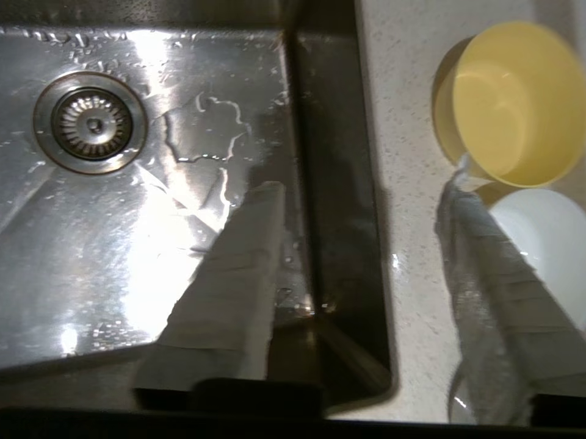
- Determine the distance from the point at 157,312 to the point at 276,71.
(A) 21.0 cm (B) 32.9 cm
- B
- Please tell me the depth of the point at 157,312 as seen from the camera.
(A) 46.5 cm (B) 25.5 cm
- A
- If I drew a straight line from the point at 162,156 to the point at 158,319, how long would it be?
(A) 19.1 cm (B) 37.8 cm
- A
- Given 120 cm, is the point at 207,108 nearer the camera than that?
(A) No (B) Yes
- B
